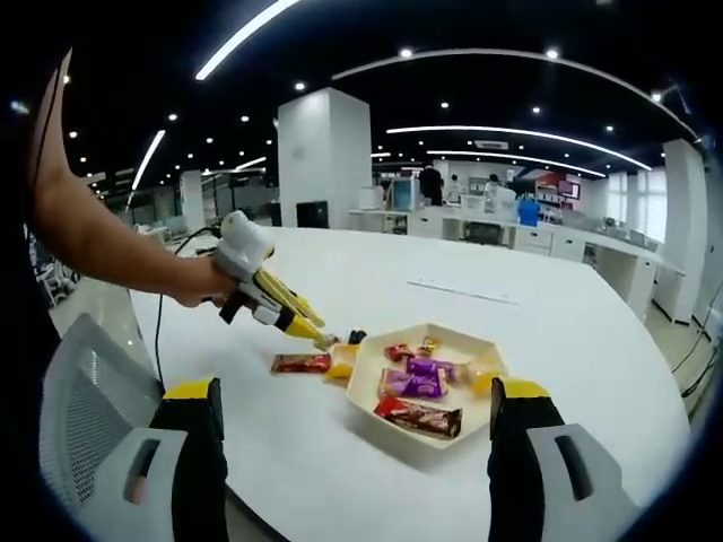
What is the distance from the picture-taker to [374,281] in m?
0.645

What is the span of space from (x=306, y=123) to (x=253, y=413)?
3.314 meters

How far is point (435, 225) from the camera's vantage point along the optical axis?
236.7 centimetres

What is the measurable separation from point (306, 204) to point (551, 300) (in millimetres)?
2873

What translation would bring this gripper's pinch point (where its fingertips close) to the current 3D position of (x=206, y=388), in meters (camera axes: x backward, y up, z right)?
(0.048, 0.006, -0.077)

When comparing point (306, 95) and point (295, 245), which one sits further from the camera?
point (306, 95)

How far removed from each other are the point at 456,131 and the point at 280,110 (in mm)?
3941

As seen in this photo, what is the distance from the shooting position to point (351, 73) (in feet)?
7.630

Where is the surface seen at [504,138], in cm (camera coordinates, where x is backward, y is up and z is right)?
(-425.6, 334.2, 356.0)

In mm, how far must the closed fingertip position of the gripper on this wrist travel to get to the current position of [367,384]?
169

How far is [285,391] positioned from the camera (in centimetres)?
27.8

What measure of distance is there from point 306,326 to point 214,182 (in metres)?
6.502

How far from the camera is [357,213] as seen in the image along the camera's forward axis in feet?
9.570

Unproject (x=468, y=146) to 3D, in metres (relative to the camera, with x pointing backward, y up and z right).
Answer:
(-4.927, 3.292, 2.804)

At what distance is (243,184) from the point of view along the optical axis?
506.2 cm

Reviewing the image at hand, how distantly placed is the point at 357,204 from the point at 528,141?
16.072 feet

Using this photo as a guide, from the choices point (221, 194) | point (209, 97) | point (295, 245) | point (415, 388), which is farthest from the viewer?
point (221, 194)

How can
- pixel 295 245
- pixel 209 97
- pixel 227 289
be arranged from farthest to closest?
pixel 209 97
pixel 295 245
pixel 227 289

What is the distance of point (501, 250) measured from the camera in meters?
0.965

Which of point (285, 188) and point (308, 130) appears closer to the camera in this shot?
point (308, 130)

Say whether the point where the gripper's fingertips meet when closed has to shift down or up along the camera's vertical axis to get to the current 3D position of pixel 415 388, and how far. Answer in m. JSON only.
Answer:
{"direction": "down", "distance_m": 0.079}

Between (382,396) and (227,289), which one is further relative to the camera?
(227,289)

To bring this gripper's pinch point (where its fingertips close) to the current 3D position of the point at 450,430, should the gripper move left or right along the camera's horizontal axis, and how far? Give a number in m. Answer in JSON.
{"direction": "right", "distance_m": 0.084}

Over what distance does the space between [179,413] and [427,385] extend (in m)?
0.259

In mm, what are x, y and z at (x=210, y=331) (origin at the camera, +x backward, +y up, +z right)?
(-406, -112, -296)

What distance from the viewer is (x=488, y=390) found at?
0.759 feet

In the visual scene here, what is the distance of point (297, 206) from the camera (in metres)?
2.970
